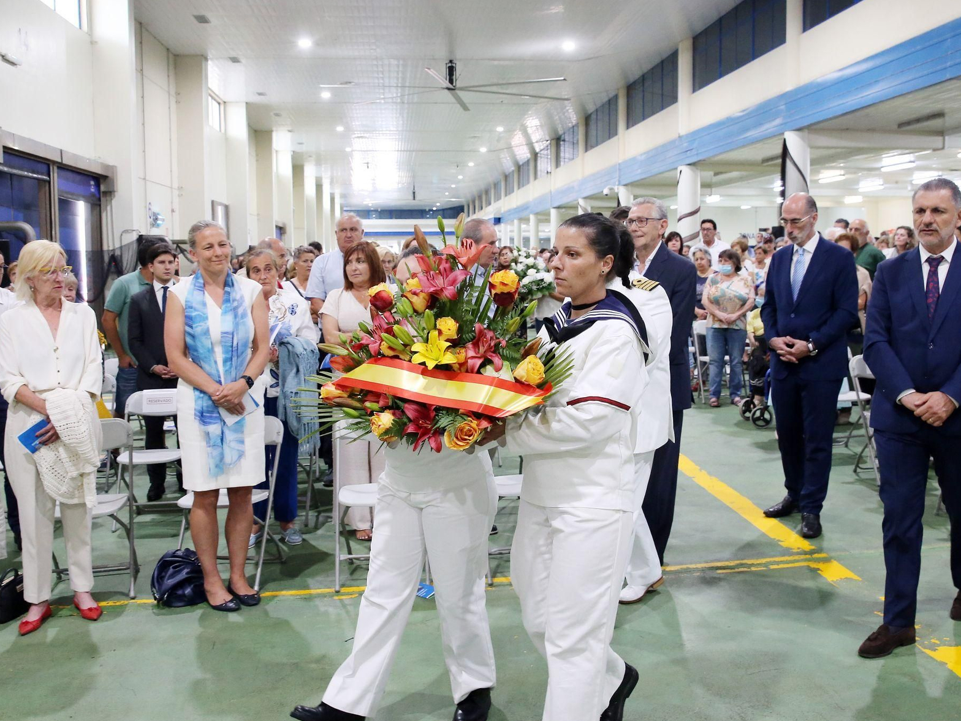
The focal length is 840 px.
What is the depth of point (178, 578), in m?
3.85
